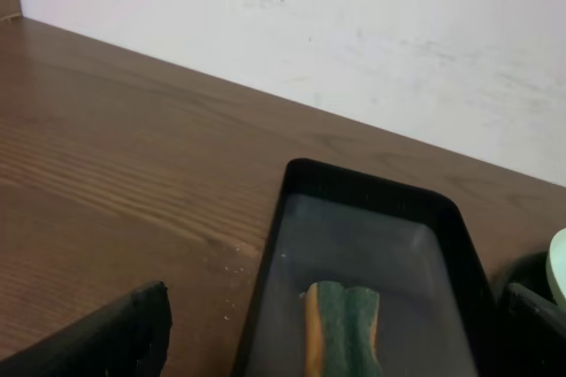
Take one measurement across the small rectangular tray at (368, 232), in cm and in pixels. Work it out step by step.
Real span ≈ 19.2 cm
Edge pixels: (260, 267), (481, 267)
Span in the image = 481 - 260 = 221 px
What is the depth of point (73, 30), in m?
0.589
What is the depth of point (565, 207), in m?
0.569
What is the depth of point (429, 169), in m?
0.547
